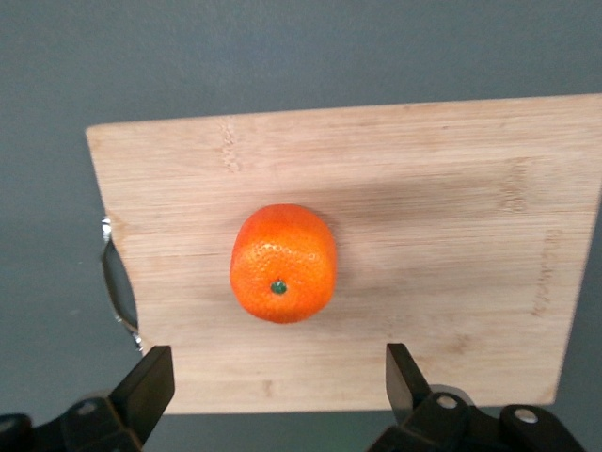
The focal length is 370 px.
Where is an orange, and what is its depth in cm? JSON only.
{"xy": [283, 264], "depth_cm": 20.0}
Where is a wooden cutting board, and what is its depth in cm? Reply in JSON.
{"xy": [423, 187], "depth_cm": 23.8}
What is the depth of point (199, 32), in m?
0.223
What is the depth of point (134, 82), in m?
0.234
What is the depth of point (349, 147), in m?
0.230
